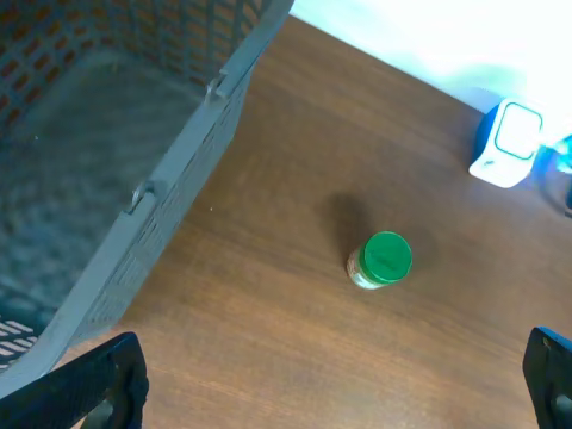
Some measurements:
> Would a 100 mm slot accommodate the jar widthwise? (yes/no)
Yes.
> Quick one: depth of the jar (mm)?
It's 491 mm away.
